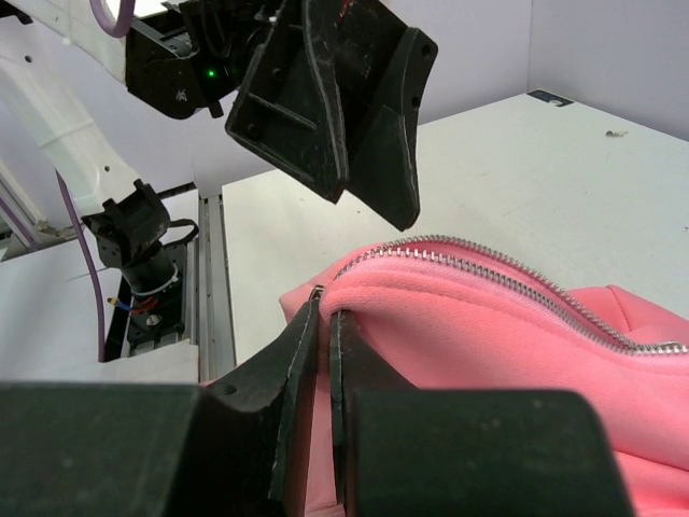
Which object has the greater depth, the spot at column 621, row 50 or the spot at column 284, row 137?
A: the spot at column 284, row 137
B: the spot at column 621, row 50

B

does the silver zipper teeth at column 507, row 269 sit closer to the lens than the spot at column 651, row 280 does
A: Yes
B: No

A

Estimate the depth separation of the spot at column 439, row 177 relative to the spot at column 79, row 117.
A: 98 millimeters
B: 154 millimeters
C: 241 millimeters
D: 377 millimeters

C

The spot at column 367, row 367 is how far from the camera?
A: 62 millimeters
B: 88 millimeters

B

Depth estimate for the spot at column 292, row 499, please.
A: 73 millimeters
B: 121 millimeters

A

